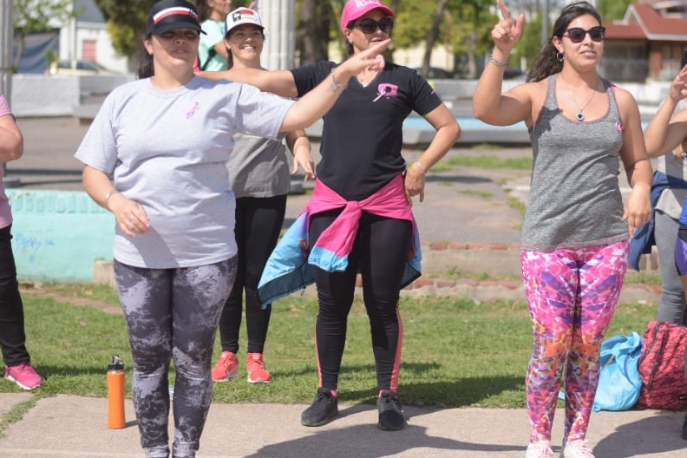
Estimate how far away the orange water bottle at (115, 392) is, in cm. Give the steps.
Edge pixels: (115, 355), (116, 429)
Actual span ≈ 35.2 cm
Span in the image = √((116 - 115)² + (429 - 355)²) = 74 px
Focal length ≈ 1130 px
Depth = focal length · actual span / span in the image = 1130 · 35.2 / 74 = 537.5 cm
